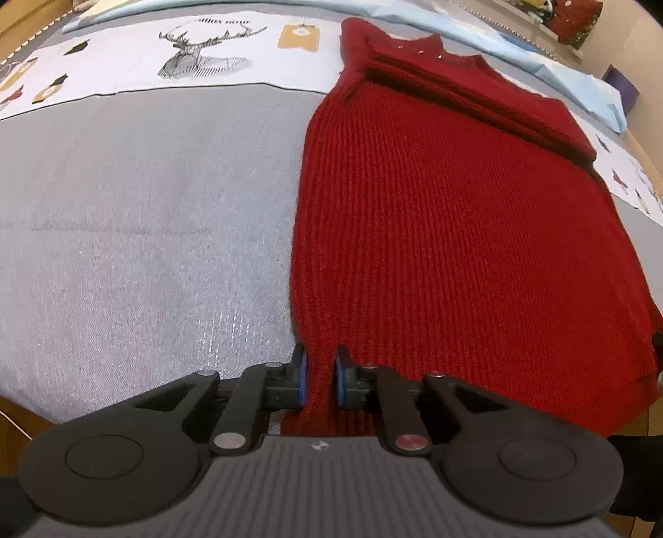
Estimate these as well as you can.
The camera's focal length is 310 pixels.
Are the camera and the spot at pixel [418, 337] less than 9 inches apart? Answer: yes
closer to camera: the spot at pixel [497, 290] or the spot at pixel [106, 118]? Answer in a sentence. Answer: The spot at pixel [497, 290] is in front.
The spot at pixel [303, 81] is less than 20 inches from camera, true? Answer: yes
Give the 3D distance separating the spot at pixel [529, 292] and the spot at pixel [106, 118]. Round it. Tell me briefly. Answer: Straight line: 17 inches.
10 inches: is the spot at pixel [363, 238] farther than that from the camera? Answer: no
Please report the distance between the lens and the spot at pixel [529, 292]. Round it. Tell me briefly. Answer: 8 inches or so.
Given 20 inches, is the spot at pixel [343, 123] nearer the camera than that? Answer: yes
